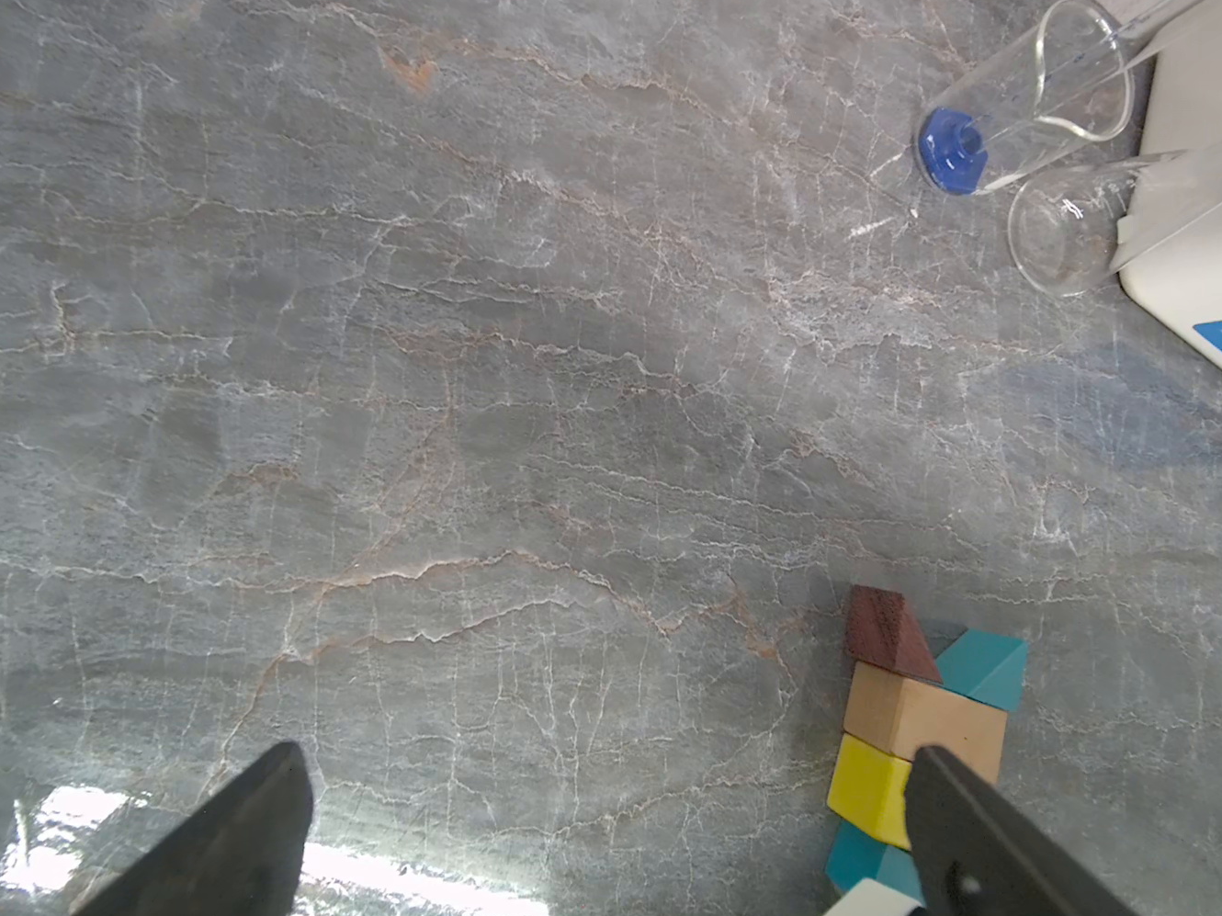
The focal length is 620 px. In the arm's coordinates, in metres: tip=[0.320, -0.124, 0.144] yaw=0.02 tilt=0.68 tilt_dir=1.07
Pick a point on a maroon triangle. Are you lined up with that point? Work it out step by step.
Maroon triangle: at (888, 639)
Spot straight below the gripper: (459, 622)
Gap right in the image: about 0.170 m
Gap up in the image: about -0.012 m
Image right, in the arm's axes = (cos(yaw), sin(yaw)) = (cos(0.02), sin(0.02)) = (1.000, 0.020)
Image up, in the arm's axes = (-sin(yaw), cos(yaw)) = (-0.020, 1.000)
Move = gap right * image right + gap up * image up = 0.170 * (1.000, 0.020) + (-0.012) * (-0.020, 1.000) = (0.170, -0.009) m
New position = tip + move = (0.320, -0.124) + (0.170, -0.009) = (0.490, -0.133) m
Length of the move = sqrt(0.170^2 + (-0.009)^2) = 0.170 m
Lined up (within 0.02 m)? 0.170 >= 0.02, so no
